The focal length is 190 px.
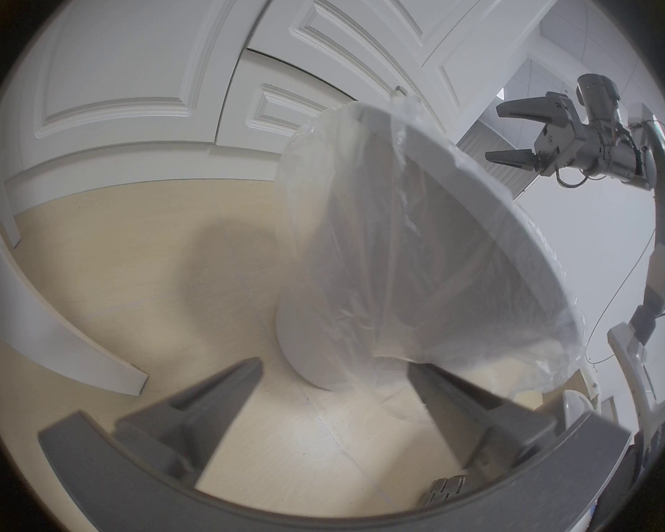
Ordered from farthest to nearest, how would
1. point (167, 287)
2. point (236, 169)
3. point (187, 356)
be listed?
point (236, 169) → point (167, 287) → point (187, 356)

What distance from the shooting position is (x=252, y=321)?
8.67 inches

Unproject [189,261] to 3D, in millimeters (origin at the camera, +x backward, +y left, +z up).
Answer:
(-219, 198, 6)

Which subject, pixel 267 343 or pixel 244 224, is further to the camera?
pixel 244 224

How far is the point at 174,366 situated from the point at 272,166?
0.443 m

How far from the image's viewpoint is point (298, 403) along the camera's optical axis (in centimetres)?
18.1

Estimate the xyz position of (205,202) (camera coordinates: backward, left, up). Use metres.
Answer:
(-0.295, 0.235, 0.120)

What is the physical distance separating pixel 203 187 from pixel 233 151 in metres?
0.100

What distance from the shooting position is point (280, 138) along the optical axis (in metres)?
0.355

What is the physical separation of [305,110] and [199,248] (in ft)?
1.138

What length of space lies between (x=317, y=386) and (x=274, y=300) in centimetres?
12.9

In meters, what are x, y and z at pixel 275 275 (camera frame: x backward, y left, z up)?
(-0.284, 0.089, -0.014)

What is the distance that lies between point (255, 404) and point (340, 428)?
0.106m

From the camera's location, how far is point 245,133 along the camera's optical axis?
11.90 inches

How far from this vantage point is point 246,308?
226 millimetres

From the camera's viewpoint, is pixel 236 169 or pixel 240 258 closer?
pixel 240 258

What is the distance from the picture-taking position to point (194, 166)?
29.9 cm

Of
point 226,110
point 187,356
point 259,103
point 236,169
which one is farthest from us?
point 236,169

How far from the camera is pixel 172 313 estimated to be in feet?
0.560

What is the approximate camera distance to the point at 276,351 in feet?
0.694

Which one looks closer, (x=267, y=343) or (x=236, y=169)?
(x=267, y=343)

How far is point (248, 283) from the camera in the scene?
250mm

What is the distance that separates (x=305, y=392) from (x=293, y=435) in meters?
0.053
